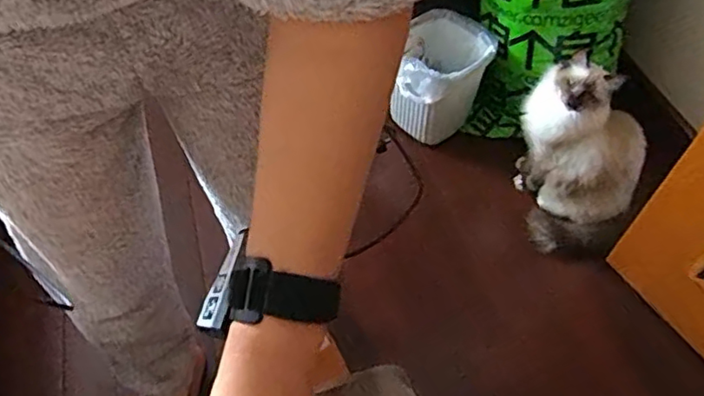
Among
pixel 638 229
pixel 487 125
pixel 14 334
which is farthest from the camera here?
pixel 487 125

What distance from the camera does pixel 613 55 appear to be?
4.155ft

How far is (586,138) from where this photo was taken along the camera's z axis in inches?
45.87

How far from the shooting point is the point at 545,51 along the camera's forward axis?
4.031ft

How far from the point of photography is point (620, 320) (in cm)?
120.0

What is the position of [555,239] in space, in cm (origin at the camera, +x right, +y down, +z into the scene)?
(43.5, 8.7, 127.3)

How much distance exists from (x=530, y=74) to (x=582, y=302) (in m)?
0.495

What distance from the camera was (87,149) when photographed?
56.1 centimetres

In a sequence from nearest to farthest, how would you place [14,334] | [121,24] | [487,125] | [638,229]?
1. [121,24]
2. [14,334]
3. [638,229]
4. [487,125]

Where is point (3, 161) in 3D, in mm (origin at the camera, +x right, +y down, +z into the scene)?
(-323, -35, 527)

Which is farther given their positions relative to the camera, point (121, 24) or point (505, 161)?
point (505, 161)

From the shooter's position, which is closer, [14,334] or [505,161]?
[14,334]

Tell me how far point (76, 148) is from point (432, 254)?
867mm

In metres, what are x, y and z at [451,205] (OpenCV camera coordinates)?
(0.222, 0.015, 1.320)

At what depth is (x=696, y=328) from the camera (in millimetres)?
1086

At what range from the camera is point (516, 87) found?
133.3cm

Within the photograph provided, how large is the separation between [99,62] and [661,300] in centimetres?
107.9

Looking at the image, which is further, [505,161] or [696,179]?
[505,161]

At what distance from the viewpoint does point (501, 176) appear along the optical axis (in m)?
1.375

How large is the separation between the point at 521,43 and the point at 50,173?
3.337ft

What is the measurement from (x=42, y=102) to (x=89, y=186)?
123mm

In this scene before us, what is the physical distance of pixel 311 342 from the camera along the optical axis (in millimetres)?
337

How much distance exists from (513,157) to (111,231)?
1.001 meters
